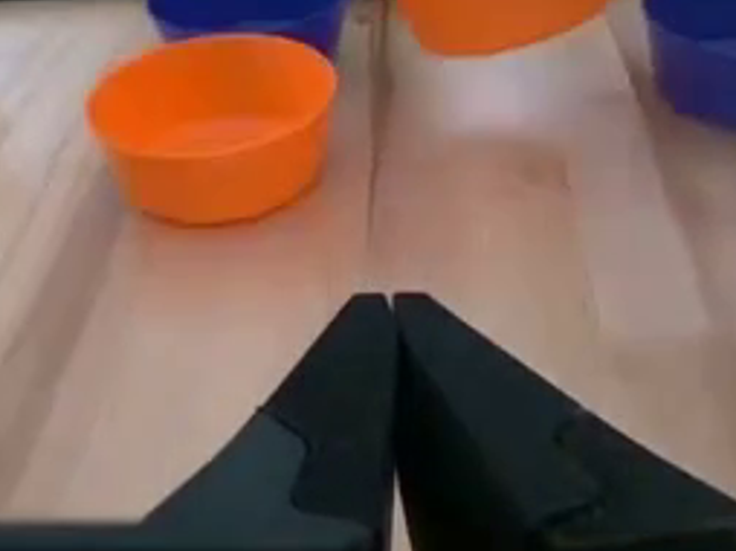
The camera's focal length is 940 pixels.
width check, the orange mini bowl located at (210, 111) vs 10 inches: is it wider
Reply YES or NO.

NO

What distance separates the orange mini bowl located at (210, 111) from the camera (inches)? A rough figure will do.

20 inches

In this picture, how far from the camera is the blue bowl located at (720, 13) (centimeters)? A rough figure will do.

52 centimeters

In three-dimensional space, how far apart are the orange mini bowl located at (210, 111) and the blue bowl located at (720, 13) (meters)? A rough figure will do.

0.29 meters

